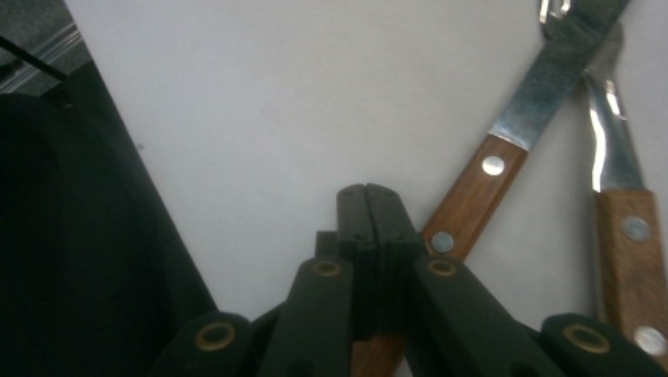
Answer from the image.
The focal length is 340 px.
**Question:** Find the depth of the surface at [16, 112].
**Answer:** The surface at [16, 112] sits about 20.0 cm away.

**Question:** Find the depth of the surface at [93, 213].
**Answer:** The surface at [93, 213] sits about 16.0 cm away.

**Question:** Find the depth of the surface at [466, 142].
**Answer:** The surface at [466, 142] sits about 11.5 cm away.

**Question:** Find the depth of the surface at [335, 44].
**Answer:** The surface at [335, 44] sits about 13.5 cm away.

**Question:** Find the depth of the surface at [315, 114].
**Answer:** The surface at [315, 114] sits about 12.8 cm away.

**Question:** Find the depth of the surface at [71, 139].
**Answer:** The surface at [71, 139] sits about 19.3 cm away.

